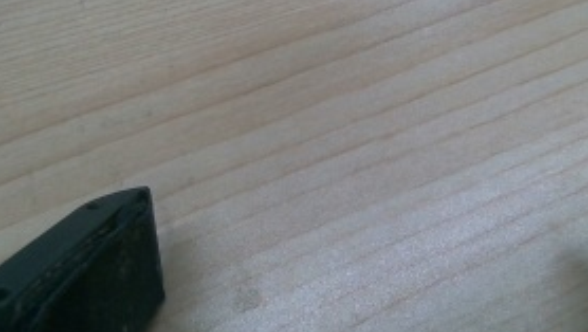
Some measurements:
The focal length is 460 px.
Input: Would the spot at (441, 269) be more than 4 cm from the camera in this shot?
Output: Yes
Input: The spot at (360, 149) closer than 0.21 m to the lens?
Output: Yes
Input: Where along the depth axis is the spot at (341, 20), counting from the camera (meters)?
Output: Approximately 0.130 m
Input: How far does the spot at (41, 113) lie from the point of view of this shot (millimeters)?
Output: Approximately 124 mm
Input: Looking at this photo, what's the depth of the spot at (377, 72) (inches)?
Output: Approximately 4.8 in
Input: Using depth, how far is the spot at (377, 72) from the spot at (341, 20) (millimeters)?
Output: Approximately 21 mm
